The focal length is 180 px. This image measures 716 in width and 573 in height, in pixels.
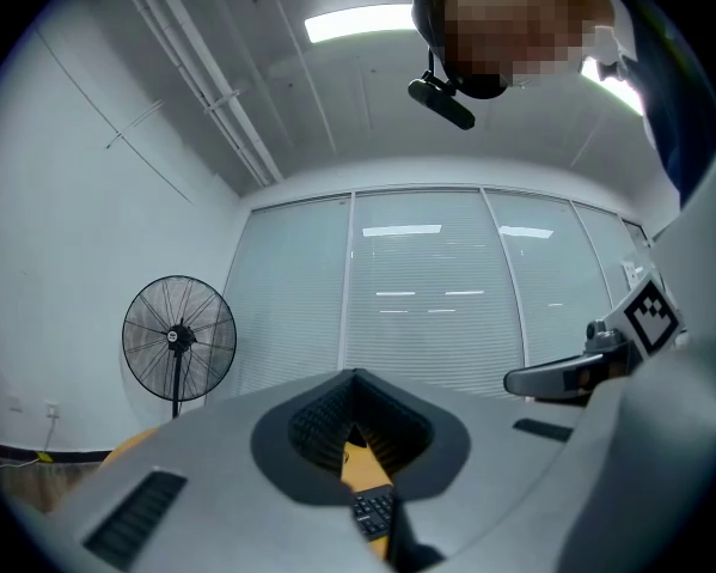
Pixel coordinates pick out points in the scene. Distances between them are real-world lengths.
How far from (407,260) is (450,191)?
77.9 centimetres

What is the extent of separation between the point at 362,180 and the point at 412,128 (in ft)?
3.51

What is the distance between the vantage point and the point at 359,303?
114.2cm

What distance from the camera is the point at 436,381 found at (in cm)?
90.5

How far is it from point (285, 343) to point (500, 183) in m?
2.23

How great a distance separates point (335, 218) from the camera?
55.96 inches

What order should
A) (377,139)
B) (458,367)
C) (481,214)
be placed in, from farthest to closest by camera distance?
1. (377,139)
2. (481,214)
3. (458,367)

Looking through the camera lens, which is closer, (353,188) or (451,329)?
(451,329)

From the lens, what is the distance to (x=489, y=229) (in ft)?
3.86

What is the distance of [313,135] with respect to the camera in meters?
1.77

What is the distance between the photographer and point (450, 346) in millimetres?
964

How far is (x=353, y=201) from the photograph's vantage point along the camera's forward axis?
1.43 m

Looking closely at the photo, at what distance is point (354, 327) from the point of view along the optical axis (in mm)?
1093

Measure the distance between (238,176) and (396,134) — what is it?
1861 mm

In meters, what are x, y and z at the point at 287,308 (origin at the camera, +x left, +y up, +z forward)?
(0.494, -0.152, 1.206)

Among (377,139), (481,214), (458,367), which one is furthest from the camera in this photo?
(377,139)

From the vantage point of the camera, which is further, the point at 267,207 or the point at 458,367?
the point at 267,207

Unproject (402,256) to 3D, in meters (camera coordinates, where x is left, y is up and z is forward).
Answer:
(-0.303, 0.205, 1.208)

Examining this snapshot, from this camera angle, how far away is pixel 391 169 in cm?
149.2

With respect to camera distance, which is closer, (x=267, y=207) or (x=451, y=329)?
(x=451, y=329)

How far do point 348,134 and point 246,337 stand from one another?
2.43 metres

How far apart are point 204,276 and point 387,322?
5.043ft

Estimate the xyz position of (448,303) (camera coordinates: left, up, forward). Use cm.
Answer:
(-56.3, -10.4, 105.3)
